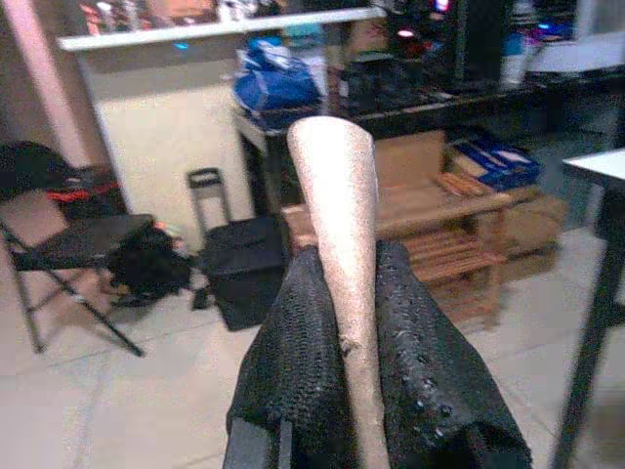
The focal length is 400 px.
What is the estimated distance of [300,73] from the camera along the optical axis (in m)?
1.333

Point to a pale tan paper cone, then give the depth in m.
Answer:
(340, 224), 0.088 m

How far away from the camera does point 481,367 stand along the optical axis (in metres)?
0.064

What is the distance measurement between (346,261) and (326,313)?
1.4 cm

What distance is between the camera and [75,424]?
1.014 meters

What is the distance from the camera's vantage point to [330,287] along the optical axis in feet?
0.261

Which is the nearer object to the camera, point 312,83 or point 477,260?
point 477,260

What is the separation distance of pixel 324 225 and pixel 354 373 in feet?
0.108

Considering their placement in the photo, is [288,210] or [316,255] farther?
[288,210]

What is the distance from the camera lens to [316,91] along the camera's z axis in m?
1.392

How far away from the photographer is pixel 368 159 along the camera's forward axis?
10.6 centimetres

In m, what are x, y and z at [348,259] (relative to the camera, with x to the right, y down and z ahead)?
(0.007, 0.005, 0.082)

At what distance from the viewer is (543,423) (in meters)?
0.882

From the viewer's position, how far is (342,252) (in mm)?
83

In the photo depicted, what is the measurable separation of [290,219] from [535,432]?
74.5 cm

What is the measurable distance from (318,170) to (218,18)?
64.36 inches

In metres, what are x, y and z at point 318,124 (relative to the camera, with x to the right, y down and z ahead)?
(0.001, -0.029, 0.106)
